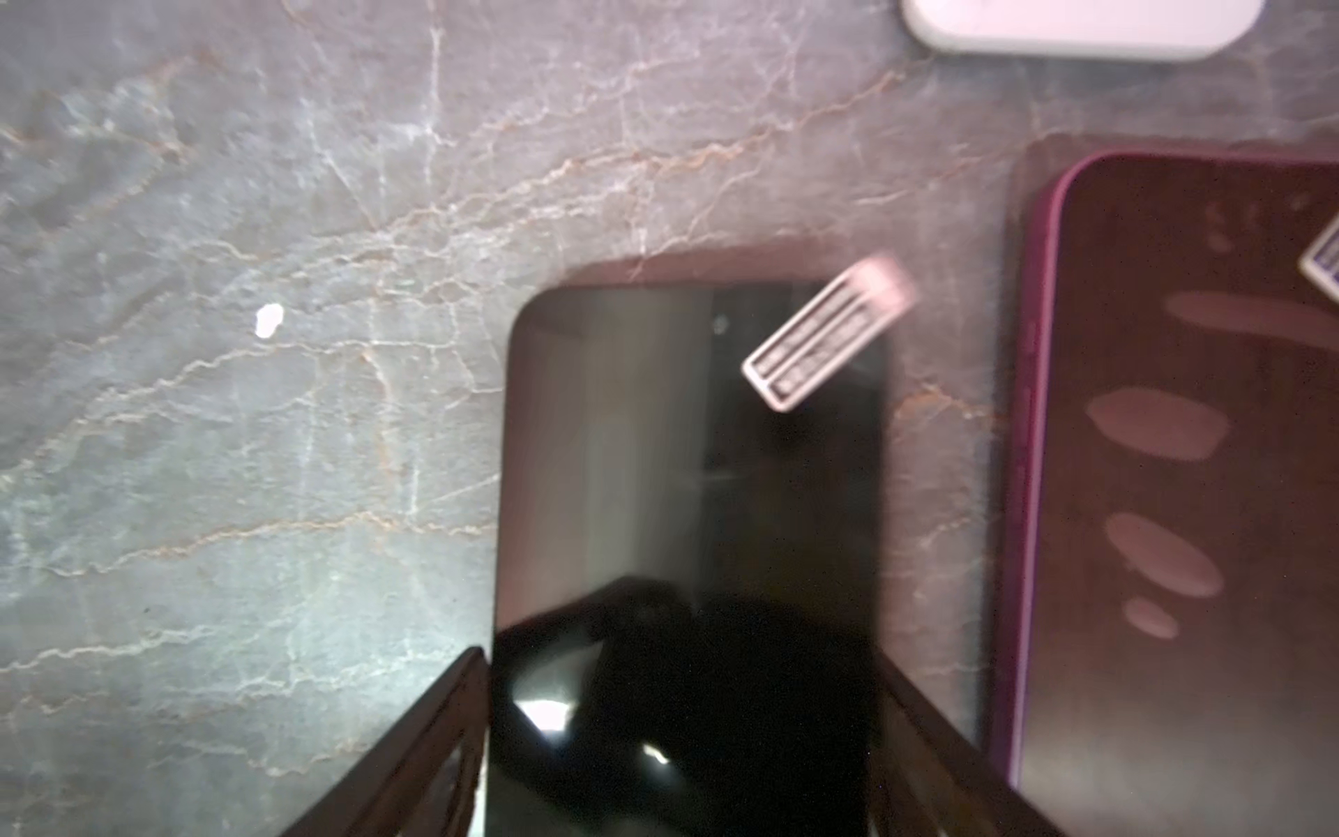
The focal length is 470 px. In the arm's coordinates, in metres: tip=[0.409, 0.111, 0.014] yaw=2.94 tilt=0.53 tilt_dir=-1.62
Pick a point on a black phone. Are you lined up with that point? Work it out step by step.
Black phone: pixel (689, 471)
Going straight down, the gripper lands at: (656, 675)
Error right in the picture ≈ 0.007 m
Error up in the picture ≈ 0.038 m
Picture right, in the arm's axes = (cos(yaw), sin(yaw)) = (cos(2.94), sin(2.94)) = (-0.980, 0.200)
Picture up, in the arm's axes = (-sin(yaw), cos(yaw)) = (-0.200, -0.980)
Move = error right × picture right + error up × picture up = 0.007 × (-0.980, 0.200) + 0.038 × (-0.200, -0.980) = (-0.014, -0.036) m
Target = tip + move = (0.409, 0.111) + (-0.014, -0.036) = (0.395, 0.075) m
Distance to move = √((-0.014)² + (-0.036)²) = 0.039 m
Lined up (within 0.02 m)? 0.039 ≥ 0.02, so no
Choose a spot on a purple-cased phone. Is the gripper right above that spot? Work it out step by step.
Purple-cased phone: pixel (1174, 471)
Going straight down, the gripper lands at: (656, 675)
Error right in the picture ≈ 0.096 m
Error up in the picture ≈ 0.038 m
Picture right, in the arm's axes = (cos(yaw), sin(yaw)) = (cos(2.94), sin(2.94)) = (-0.980, 0.200)
Picture up, in the arm's axes = (-sin(yaw), cos(yaw)) = (-0.200, -0.980)
Move = error right × picture right + error up × picture up = 0.096 × (-0.980, 0.200) + 0.038 × (-0.200, -0.980) = (-0.102, -0.018) m
Target = tip + move = (0.409, 0.111) + (-0.102, -0.018) = (0.307, 0.093) m
Distance to move = √((-0.102)² + (-0.018)²) = 0.104 m
Lined up (within 0.02 m)? 0.104 ≥ 0.02, so no
